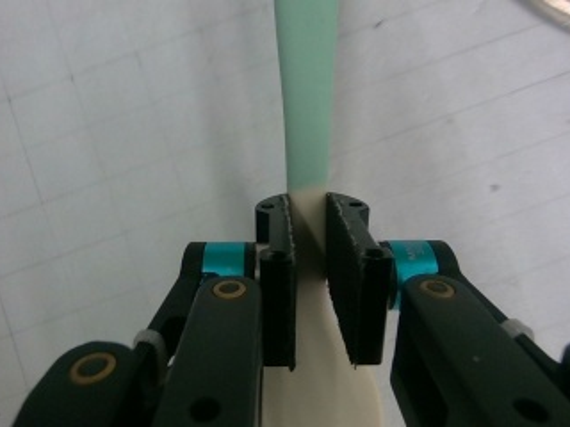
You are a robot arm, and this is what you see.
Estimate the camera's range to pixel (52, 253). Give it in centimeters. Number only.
13.1
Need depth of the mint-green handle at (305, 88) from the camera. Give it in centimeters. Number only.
9.2
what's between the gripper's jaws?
the narrow part of a long mint-green and cream utensil is between the two black jaws.
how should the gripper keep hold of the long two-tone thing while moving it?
keep the jaws closed firmly on its narrow middle and move slowly so it doesn't twist or slip.
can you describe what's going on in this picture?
a black gripper with teal bands is pinching a long utensil that is part green and part cream. the surface behind it is pale with thin grid-like lines, and a bit of something shiny and metallic shows in the top right corner.
